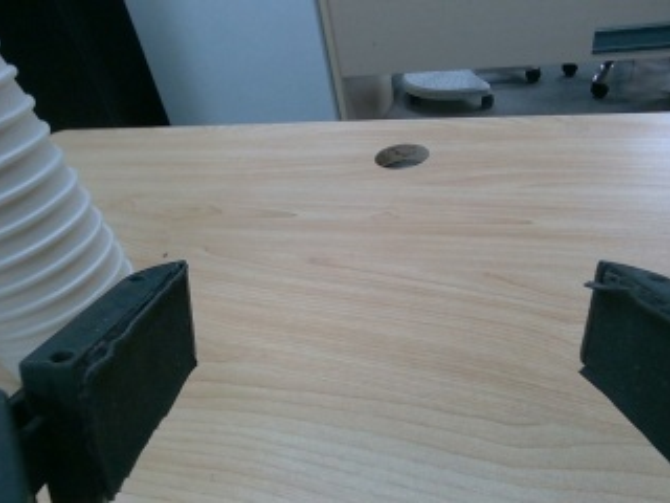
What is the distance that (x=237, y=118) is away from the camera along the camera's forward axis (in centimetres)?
182.4

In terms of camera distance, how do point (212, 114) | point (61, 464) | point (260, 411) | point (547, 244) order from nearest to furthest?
point (61, 464), point (260, 411), point (547, 244), point (212, 114)

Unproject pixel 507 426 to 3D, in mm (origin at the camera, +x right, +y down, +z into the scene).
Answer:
(75, 76, 194)

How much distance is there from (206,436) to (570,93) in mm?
2088

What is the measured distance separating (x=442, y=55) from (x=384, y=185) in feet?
3.992

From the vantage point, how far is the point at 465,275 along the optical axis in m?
0.274

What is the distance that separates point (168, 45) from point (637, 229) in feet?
5.984

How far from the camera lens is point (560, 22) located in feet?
4.060

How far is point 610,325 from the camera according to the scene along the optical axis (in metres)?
0.085

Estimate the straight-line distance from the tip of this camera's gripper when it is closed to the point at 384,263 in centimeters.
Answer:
18.7

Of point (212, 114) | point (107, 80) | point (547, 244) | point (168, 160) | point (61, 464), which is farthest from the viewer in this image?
point (212, 114)

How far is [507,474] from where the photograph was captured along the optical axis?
0.179 meters

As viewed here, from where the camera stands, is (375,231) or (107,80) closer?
(375,231)

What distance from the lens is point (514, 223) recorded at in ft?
1.006

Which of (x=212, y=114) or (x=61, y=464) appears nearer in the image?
(x=61, y=464)

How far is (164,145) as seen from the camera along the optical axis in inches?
21.71

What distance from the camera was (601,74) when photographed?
1825mm

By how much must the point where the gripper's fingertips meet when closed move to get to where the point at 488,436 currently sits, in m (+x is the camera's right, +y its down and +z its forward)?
(0.054, 0.073, 0.080)

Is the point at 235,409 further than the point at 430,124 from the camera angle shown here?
No

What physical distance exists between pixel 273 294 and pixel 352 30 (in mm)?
1405

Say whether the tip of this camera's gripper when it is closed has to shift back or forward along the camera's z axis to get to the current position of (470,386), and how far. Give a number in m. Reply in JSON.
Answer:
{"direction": "forward", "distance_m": 0.101}

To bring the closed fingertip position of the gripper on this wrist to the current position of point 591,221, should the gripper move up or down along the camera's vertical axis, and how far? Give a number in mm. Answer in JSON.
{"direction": "up", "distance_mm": 26}

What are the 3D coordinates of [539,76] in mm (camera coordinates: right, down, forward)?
(938, -804, 2056)

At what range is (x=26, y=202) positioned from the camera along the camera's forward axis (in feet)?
0.700

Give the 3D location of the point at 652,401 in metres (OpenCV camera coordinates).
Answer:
(0.054, 0.025, 0.075)

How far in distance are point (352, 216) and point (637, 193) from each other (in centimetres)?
20.1
